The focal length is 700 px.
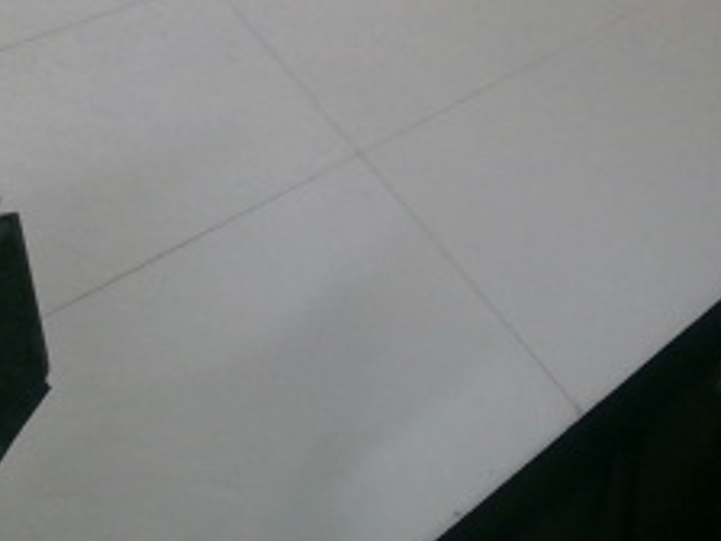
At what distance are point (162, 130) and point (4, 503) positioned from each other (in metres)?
0.119

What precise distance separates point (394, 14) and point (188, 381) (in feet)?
0.538

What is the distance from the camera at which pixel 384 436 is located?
18.7cm

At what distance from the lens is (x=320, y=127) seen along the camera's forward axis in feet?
0.772

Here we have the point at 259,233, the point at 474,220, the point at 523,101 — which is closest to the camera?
the point at 259,233

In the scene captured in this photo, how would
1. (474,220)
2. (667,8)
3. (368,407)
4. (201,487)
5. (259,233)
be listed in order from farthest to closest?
(667,8) → (474,220) → (259,233) → (368,407) → (201,487)

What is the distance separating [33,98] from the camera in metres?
0.217

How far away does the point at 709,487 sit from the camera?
0.641 feet

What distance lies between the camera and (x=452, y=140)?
245mm

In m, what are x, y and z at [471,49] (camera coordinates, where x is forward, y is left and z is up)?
(0.269, -0.042, 0.083)

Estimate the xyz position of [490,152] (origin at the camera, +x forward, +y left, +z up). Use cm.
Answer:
(24.5, -4.5, 4.0)

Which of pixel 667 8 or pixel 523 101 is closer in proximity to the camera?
pixel 523 101

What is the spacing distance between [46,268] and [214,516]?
82 mm

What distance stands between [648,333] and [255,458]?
0.129 m

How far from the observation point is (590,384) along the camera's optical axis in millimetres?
208

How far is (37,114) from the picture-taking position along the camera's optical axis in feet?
0.702

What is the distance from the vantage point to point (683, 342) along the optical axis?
0.732 ft

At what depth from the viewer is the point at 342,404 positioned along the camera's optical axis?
189 mm

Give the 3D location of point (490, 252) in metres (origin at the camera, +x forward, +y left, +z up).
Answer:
(0.224, -0.041, 0.005)

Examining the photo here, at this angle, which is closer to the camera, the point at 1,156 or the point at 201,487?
the point at 201,487

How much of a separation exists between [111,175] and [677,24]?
24.0 centimetres

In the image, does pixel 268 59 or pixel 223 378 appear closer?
pixel 223 378

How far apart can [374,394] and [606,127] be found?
142 mm
